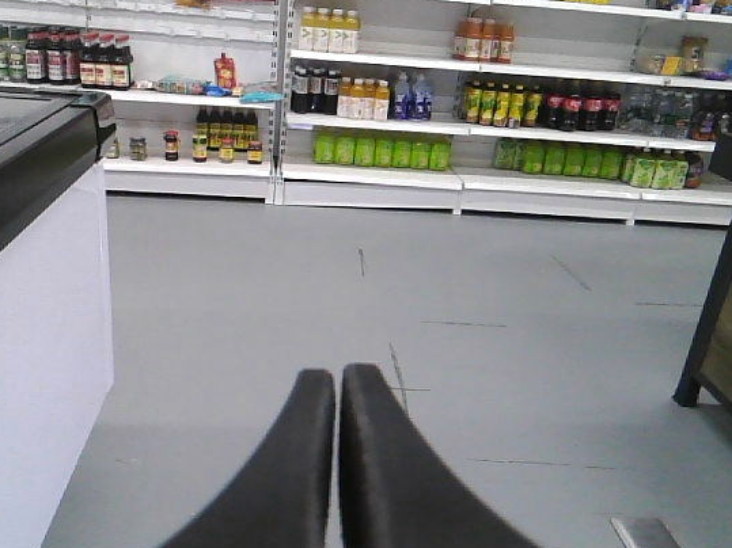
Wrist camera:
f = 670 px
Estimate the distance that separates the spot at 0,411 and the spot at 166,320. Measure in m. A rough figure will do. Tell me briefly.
About 1.4 meters.
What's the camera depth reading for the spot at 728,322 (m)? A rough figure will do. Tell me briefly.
About 1.7 meters from the camera.
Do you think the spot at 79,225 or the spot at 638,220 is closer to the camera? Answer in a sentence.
That's the spot at 79,225.
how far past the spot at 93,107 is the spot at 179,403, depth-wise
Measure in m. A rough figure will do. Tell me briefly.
Something like 0.8 meters.
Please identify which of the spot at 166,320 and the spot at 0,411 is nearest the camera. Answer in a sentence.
The spot at 0,411 is in front.
